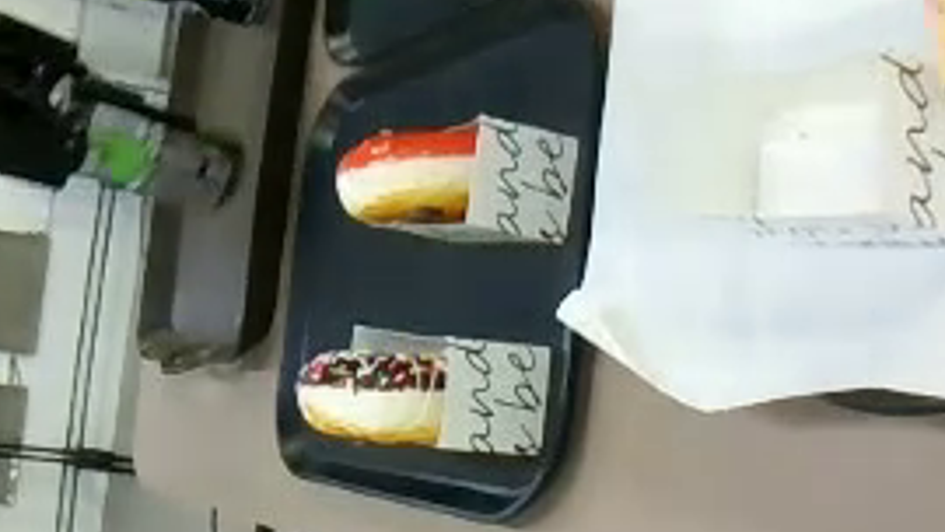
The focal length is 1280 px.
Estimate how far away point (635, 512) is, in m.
0.522
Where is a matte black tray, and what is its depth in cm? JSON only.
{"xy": [523, 61], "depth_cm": 62.6}
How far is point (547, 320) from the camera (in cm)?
58.2
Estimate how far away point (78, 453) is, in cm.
433.0
